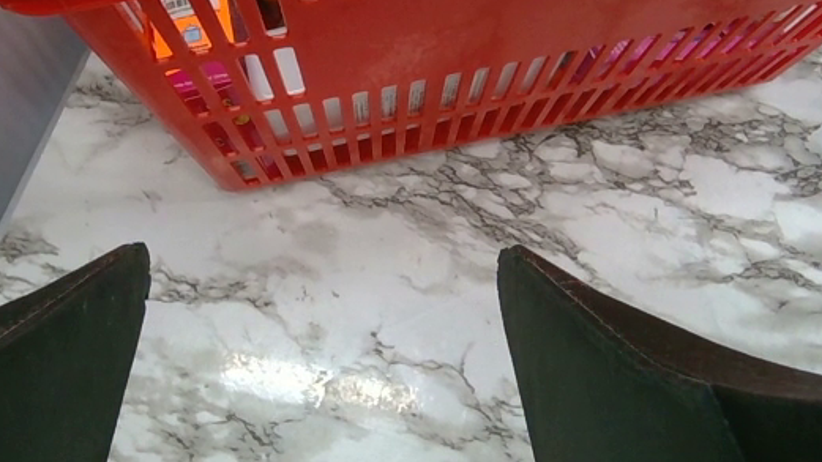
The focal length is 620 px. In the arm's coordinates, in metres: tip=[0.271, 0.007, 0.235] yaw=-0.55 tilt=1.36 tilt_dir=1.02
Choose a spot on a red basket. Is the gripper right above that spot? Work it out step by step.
Red basket: pixel (524, 18)
Going straight down, the gripper lands at: (345, 400)
Error right in the picture ≈ 0.082 m
Error up in the picture ≈ 0.137 m
Picture right, in the arm's axes = (cos(yaw), sin(yaw)) = (cos(-0.55), sin(-0.55)) = (0.853, -0.523)
Picture up, in the arm's axes = (-sin(yaw), cos(yaw)) = (0.523, 0.853)
Move = error right × picture right + error up × picture up = 0.082 × (0.853, -0.523) + 0.137 × (0.523, 0.853) = (0.142, 0.074) m
New position = tip + move = (0.271, 0.007) + (0.142, 0.074) = (0.413, 0.081) m
Distance to move = √(0.142² + 0.074²) = 0.160 m
Lined up (within 0.02 m)? 0.160 ≥ 0.02, so no
